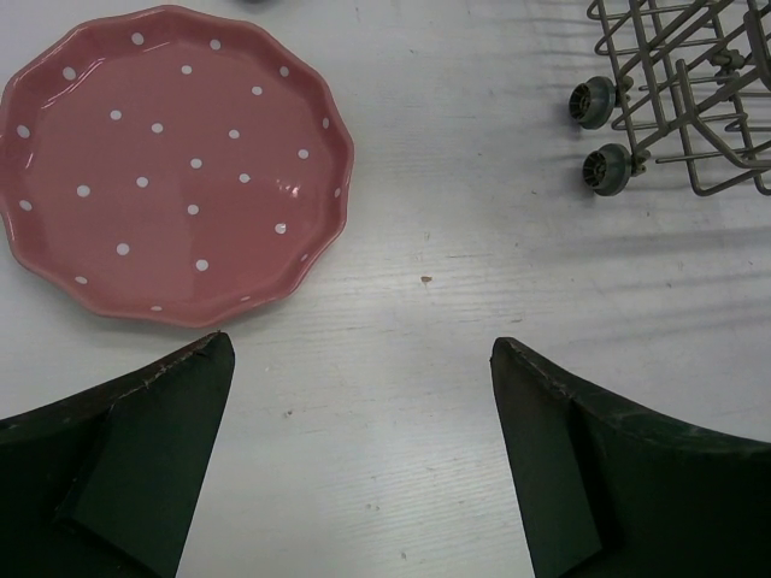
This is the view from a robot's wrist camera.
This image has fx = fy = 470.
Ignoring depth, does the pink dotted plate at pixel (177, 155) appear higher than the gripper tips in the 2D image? Yes.
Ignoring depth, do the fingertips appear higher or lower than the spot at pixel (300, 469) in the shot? Higher.
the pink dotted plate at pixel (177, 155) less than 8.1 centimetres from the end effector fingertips No.
